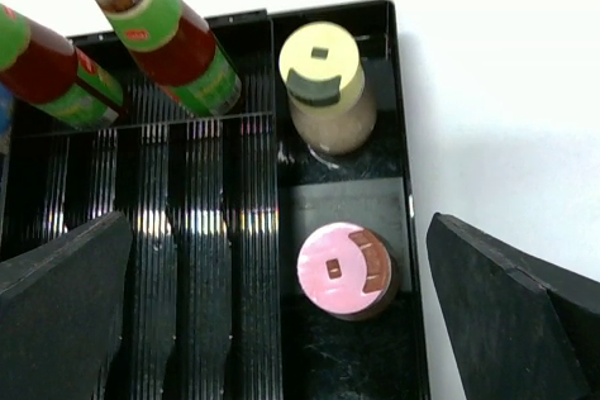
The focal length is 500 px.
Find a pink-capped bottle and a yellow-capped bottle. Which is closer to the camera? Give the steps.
Pink-capped bottle: at (343, 271), depth ≈ 25.5 cm
Yellow-capped bottle: at (324, 94), depth ≈ 28.2 cm
Compare the depths: 25.5 < 28.2
Closer to the camera: pink-capped bottle
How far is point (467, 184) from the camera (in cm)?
35.7
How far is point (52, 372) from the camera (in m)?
0.101
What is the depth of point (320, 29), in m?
0.293
